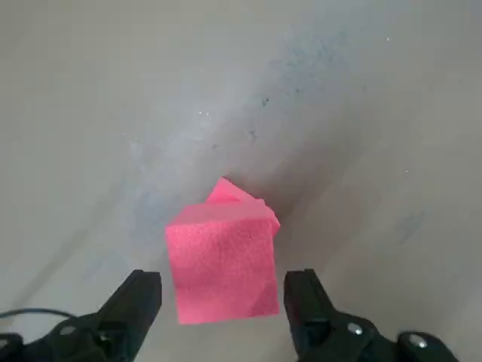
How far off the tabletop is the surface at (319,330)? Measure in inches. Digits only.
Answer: 7.5
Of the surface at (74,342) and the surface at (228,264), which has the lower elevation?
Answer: surface at (228,264)
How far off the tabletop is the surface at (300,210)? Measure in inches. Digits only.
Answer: 0.0
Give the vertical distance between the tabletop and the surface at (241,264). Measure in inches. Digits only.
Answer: 4.8
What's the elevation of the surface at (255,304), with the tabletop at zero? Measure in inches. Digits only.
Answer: 4.8
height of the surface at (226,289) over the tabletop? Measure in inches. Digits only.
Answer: 4.8
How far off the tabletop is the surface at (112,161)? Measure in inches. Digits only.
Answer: 0.0
